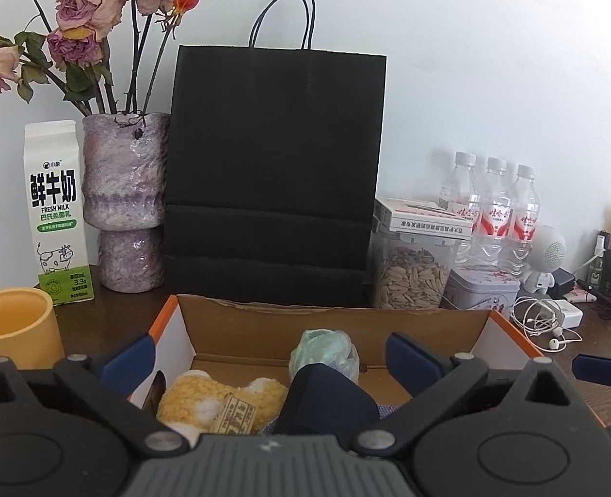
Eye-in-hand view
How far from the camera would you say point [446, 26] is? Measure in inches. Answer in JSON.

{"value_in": 18.4}

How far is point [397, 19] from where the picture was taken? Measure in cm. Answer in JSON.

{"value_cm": 46.3}

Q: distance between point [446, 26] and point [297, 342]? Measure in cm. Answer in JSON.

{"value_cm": 51.7}

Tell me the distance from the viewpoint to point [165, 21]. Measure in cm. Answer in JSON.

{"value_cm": 25.9}

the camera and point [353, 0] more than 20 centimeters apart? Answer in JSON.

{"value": true}

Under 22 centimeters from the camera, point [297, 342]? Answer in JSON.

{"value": false}

